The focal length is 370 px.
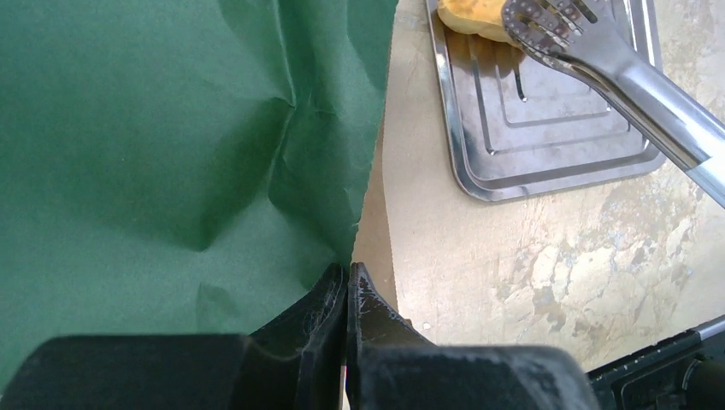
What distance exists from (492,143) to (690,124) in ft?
0.518

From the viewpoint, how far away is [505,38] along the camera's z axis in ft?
1.003

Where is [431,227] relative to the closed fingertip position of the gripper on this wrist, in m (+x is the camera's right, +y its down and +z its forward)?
(0.062, -0.008, 0.168)

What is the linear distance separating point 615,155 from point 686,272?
0.160 m

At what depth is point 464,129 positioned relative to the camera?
12.76 inches

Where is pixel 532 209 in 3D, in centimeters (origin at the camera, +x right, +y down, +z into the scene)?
(15.5, 0.1, 34.4)

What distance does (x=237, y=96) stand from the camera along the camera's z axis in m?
0.236

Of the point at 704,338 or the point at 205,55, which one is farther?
the point at 704,338

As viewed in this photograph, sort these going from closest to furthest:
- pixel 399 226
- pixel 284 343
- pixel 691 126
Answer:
1. pixel 284 343
2. pixel 691 126
3. pixel 399 226

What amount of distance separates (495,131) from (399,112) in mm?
93

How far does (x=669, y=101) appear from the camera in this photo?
0.187 meters

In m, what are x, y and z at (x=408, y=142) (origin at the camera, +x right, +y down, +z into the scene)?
(0.034, -0.056, 0.310)

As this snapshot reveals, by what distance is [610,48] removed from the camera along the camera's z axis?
0.202 m

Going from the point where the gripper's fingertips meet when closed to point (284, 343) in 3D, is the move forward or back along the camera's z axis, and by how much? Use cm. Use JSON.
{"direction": "back", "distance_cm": 7.8}

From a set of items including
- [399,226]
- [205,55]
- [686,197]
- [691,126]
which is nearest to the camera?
[691,126]

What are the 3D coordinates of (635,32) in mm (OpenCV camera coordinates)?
(280, -185, 380)

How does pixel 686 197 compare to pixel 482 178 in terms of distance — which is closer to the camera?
pixel 482 178

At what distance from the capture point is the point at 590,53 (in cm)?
20.6

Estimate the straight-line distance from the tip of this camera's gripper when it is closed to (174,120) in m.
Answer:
0.166

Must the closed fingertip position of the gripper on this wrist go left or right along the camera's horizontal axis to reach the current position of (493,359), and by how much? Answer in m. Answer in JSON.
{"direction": "right", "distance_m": 0.018}

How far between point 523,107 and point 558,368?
0.353 meters

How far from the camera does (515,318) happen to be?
338 millimetres

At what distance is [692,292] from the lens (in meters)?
0.402

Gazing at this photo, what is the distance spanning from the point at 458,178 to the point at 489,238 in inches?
2.50

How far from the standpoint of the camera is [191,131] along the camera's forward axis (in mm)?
237

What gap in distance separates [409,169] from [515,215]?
113 millimetres
